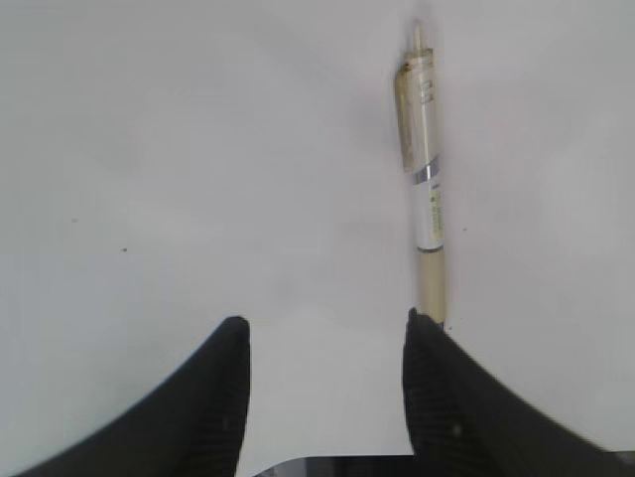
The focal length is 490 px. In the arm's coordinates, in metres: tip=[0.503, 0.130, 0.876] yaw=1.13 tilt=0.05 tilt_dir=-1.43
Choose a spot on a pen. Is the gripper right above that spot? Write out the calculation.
Pen: at (415, 75)
Spot straight below the gripper: (335, 200)
Gap right in the image: about 0.029 m
Gap up in the image: about 0.056 m
Image right, in the arm's axes = (cos(yaw), sin(yaw)) = (cos(1.13), sin(1.13)) = (0.427, 0.904)
Image up, in the arm's axes = (-sin(yaw), cos(yaw)) = (-0.904, 0.427)
Move = gap right * image right + gap up * image up = 0.029 * (0.427, 0.904) + 0.056 * (-0.904, 0.427) = (-0.038, 0.050) m
Goal = tip + move = (0.503, 0.130) + (-0.038, 0.050) = (0.465, 0.180) m
Length of the move = sqrt((-0.038)^2 + 0.050^2) = 0.063 m
Lined up (within 0.02 m)? 0.063 >= 0.02, so no
